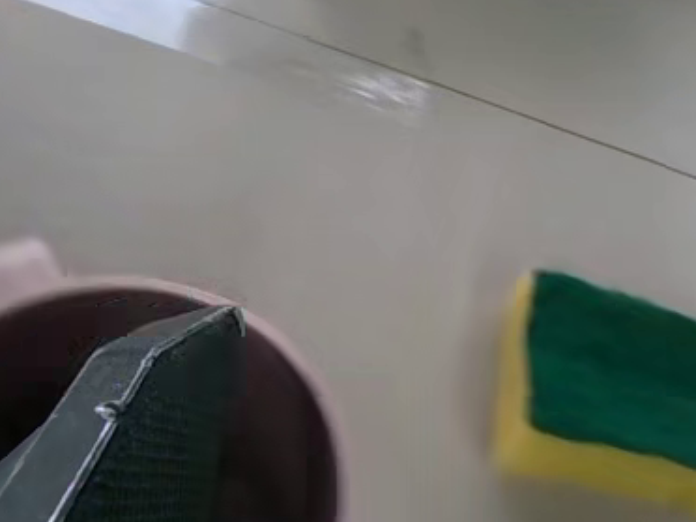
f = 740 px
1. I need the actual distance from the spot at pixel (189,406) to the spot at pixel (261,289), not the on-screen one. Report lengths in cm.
Approximately 16.8cm
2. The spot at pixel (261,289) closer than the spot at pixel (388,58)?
Yes
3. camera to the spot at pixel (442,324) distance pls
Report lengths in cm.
Approximately 25.7cm
